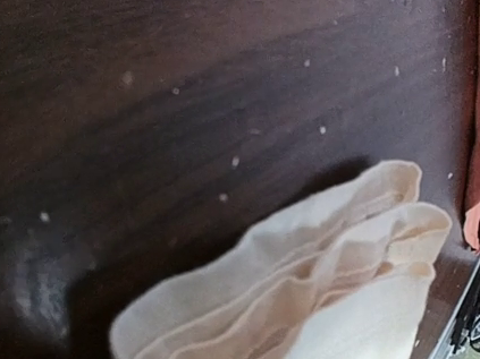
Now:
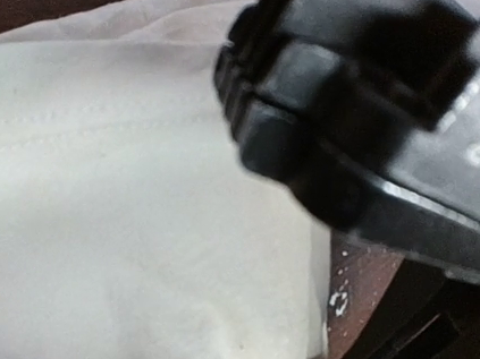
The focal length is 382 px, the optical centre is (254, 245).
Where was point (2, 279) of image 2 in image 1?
out of view
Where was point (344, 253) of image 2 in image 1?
out of view
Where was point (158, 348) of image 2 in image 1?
out of view
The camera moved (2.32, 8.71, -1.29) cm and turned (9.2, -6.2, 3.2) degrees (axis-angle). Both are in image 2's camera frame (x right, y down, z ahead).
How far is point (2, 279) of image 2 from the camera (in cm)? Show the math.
Same point in image 1: out of view, so can't triangulate
Depth ≈ 6.7 cm
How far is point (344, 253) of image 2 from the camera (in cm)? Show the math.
Same point in image 1: out of view, so can't triangulate
Depth ≈ 14.9 cm
